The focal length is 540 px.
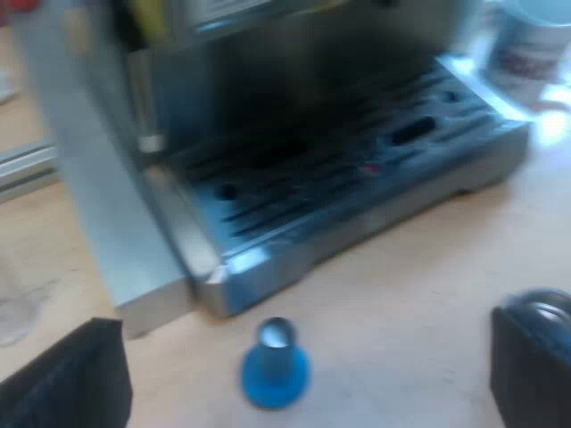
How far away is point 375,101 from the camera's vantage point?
1.598ft

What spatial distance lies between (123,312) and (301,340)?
0.430 ft

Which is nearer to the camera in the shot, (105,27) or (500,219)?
(105,27)

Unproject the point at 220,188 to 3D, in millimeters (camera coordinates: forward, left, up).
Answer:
(425, 57, 31)

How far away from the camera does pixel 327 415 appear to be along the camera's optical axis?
0.38 metres

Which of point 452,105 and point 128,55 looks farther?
point 452,105

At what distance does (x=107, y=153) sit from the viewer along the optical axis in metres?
0.45

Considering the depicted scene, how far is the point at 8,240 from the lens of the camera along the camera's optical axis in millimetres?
463

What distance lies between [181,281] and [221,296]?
31 mm

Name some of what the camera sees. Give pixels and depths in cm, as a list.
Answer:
- mug (533, 40): 50.7 cm

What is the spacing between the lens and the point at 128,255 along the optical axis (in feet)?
1.29

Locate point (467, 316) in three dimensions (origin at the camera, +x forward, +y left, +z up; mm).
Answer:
(425, -137, -70)

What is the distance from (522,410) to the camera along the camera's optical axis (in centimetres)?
10.6

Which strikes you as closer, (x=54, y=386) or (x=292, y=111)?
(x=54, y=386)

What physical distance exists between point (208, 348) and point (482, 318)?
213 millimetres

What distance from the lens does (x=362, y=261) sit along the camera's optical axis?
0.45 m

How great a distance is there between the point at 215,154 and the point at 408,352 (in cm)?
21.9

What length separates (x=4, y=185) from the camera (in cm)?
47.7
